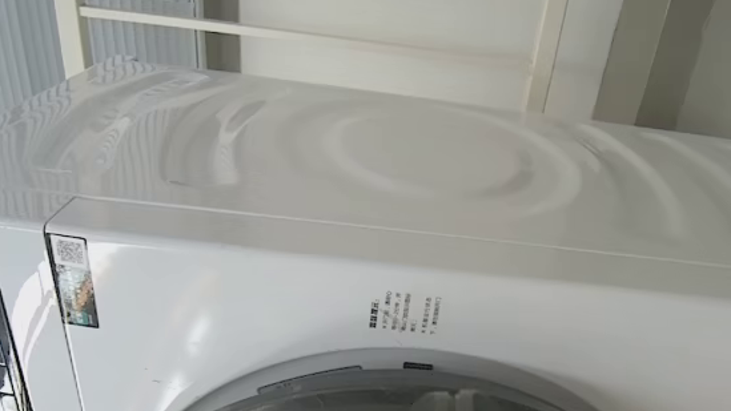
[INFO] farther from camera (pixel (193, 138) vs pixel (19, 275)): pixel (193, 138)
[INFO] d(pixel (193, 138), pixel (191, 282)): 24.8 centimeters
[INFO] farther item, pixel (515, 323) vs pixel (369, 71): pixel (369, 71)
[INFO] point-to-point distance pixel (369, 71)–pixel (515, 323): 107.2 centimeters
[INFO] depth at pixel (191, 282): 45.3 centimeters
